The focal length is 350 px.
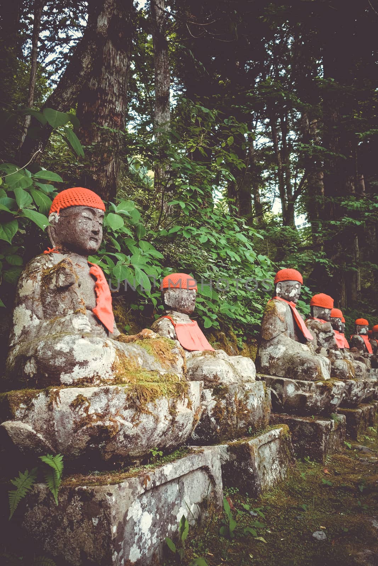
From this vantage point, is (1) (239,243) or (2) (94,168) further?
(1) (239,243)

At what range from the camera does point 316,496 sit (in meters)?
2.74

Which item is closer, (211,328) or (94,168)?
(94,168)

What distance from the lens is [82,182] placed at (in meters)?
4.01

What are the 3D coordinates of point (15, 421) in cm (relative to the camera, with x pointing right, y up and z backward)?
(-78, -63, -157)

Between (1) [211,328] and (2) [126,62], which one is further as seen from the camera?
(1) [211,328]

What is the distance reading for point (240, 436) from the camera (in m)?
2.78

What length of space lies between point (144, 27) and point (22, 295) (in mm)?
6699

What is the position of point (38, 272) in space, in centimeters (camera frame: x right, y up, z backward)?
(-96, 7, -220)

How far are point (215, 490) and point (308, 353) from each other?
2.07 meters

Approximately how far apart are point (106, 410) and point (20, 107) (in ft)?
7.53

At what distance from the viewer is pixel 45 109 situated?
2479 millimetres

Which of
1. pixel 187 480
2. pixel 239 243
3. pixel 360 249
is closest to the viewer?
pixel 187 480

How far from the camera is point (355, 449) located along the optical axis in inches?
170

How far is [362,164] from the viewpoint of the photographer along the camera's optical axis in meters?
13.9

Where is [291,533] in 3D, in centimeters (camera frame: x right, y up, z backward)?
(63, -155, -214)

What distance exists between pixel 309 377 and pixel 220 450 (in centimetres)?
152

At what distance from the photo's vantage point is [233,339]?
5961 millimetres

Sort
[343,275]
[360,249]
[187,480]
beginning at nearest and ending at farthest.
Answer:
1. [187,480]
2. [343,275]
3. [360,249]

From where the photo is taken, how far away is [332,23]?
8.50 metres

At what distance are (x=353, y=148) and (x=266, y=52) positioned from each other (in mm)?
3852

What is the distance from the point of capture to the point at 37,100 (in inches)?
307

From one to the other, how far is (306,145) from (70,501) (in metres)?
9.02
